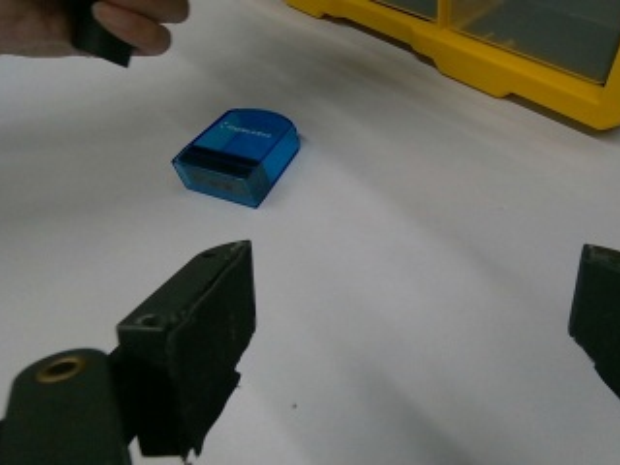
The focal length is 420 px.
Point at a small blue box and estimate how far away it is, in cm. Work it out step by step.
Position in the image: (231, 165)
Opposite edges: (204, 193), (281, 116)
Size in the image = √((281 - 204)² + (193 - 116)²) = 109 px
Actual size ≈ 6.3 cm
Depth = focal length × actual size / size in the image = 420 × 6.3 / 109 = 24.3 cm
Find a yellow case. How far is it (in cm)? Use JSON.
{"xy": [601, 103], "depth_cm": 22.4}
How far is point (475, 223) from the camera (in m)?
0.210
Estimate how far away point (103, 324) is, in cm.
19.4
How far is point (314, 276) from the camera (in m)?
0.200
